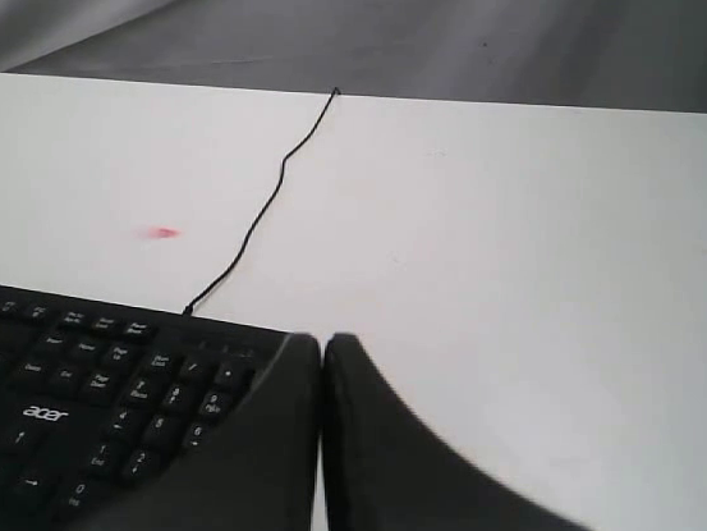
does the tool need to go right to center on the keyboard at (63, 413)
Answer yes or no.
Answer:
No.
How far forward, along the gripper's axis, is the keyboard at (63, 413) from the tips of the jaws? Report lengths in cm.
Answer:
14.7
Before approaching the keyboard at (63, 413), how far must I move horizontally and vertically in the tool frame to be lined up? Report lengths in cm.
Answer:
left by 11.6; down by 10.6
